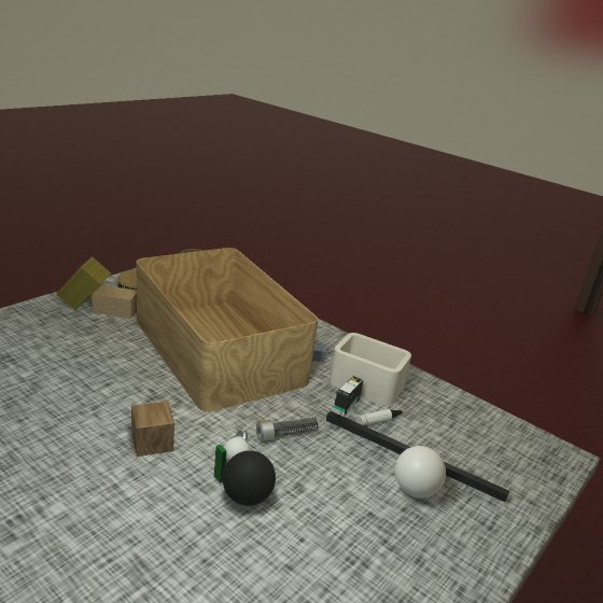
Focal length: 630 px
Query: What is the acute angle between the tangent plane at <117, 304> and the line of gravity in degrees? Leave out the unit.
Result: 1
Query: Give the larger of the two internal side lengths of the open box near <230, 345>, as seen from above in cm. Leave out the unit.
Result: 31
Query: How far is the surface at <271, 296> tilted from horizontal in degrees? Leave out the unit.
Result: 90
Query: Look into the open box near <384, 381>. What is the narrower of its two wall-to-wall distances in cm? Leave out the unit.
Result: 6
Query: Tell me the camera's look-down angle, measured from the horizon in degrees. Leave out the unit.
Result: 27
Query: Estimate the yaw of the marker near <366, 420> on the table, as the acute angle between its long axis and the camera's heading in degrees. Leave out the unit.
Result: 61
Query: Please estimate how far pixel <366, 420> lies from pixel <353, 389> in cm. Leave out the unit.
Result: 5
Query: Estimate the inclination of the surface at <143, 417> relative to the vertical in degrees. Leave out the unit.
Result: 90
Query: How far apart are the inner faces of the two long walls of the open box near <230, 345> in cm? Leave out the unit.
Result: 19
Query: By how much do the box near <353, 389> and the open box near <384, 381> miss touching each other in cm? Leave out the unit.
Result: 1
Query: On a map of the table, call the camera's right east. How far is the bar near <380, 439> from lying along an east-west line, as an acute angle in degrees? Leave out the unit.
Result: 31
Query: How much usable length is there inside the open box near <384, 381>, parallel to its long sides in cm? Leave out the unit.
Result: 10
